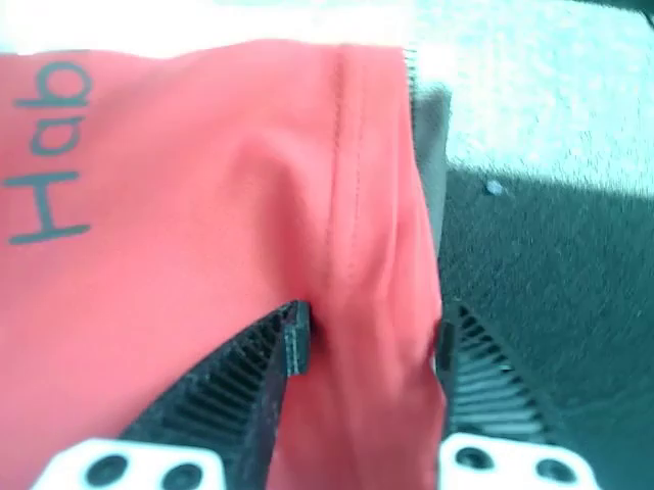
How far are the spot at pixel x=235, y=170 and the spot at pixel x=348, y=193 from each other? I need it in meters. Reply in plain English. Roughly 0.031 meters.
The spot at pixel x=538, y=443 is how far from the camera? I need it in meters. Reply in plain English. The spot at pixel x=538, y=443 sits about 0.082 meters away.
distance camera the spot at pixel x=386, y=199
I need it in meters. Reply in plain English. Its depth is about 0.126 meters.
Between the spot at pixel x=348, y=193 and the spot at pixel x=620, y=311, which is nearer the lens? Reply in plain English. The spot at pixel x=348, y=193, it seems.
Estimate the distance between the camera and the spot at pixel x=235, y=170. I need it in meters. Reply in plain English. The spot at pixel x=235, y=170 sits about 0.123 meters away.
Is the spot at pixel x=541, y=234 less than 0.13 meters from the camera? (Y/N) N
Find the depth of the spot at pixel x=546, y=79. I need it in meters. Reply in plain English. That's 0.207 meters.
